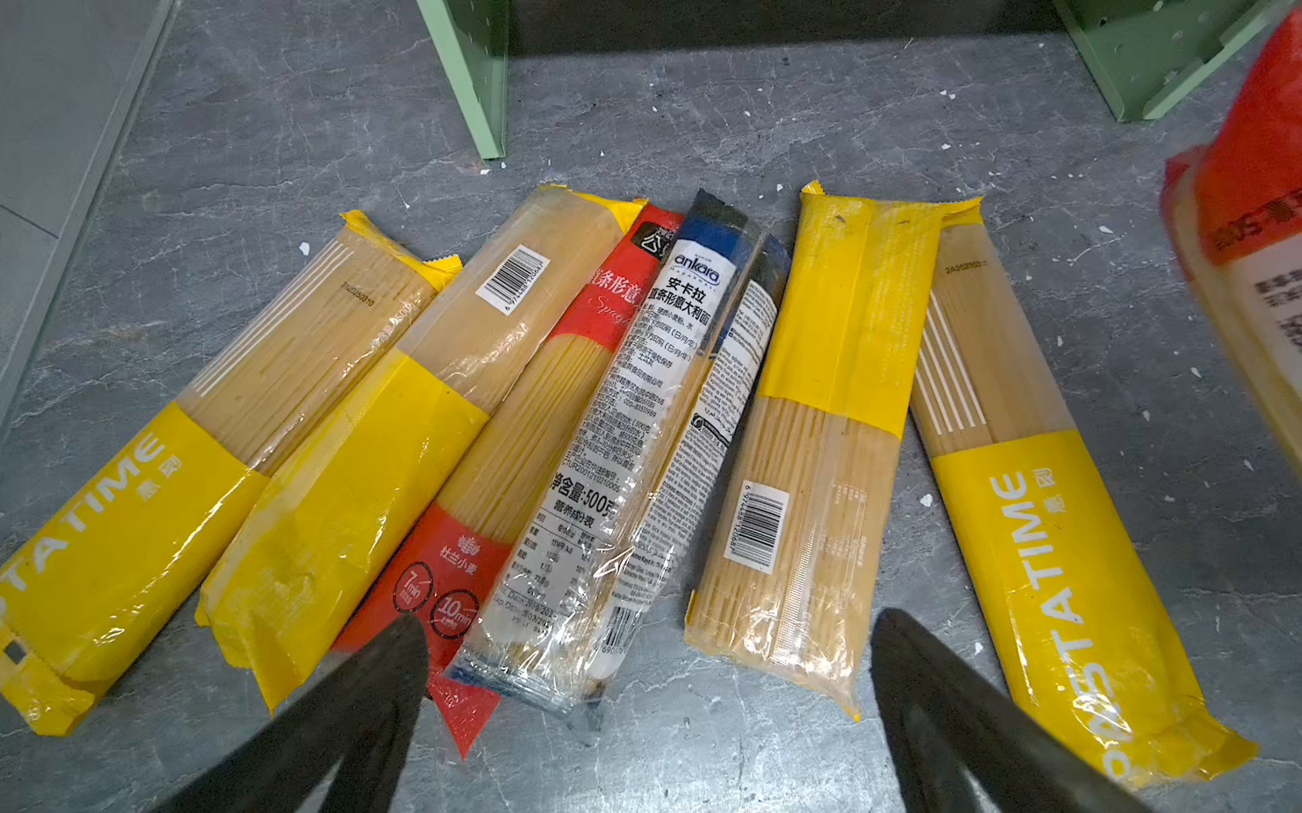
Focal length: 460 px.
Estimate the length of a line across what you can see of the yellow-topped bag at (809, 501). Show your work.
Real size: about 25.8 cm
Endpoints: (771, 671), (879, 201)
Size in pixels = sqrt((879 - 771)^2 + (671 - 201)^2) = 482 px
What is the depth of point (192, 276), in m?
0.301
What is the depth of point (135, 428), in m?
0.268
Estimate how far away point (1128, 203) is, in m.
0.334
